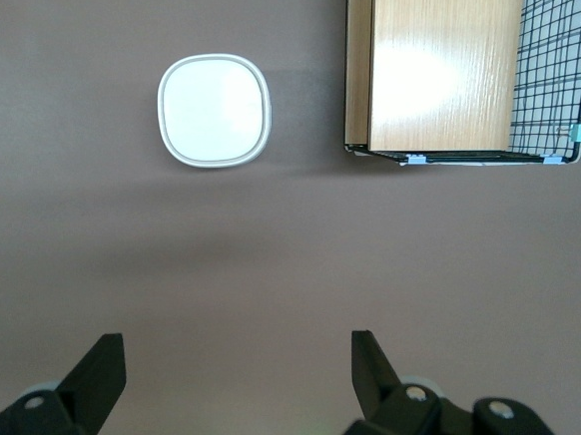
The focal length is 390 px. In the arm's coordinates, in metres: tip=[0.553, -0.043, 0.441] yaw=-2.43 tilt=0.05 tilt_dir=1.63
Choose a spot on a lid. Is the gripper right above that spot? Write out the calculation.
Lid: at (214, 101)
Where the gripper would land: (269, 182)
Offset right in the picture ≈ -0.059 m
Offset up in the picture ≈ 0.114 m
Picture right, in the arm's axes = (cos(yaw), sin(yaw)) = (cos(-2.43), sin(-2.43)) = (-0.757, -0.653)
Picture up, in the arm's axes = (-sin(yaw), cos(yaw)) = (0.653, -0.757)
Move = offset right * picture right + offset up * picture up = -0.059 * (-0.757, -0.653) + 0.114 * (0.653, -0.757) = (0.119, -0.048) m
New position = tip + move = (0.553, -0.043) + (0.119, -0.048) = (0.672, -0.091) m
Distance to move = sqrt(0.119^2 + (-0.048)^2) = 0.128 m
Lined up (within 0.02 m)? 0.128 >= 0.02, so no
